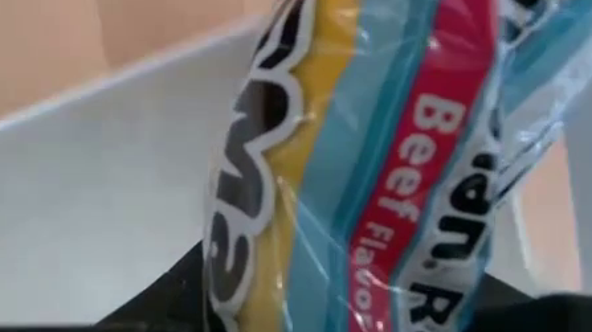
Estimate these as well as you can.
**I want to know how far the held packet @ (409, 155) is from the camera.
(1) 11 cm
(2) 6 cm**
2

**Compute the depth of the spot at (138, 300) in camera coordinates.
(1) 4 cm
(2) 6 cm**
2

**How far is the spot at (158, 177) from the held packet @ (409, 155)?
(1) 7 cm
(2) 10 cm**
2

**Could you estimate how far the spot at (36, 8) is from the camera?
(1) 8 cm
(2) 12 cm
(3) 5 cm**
2

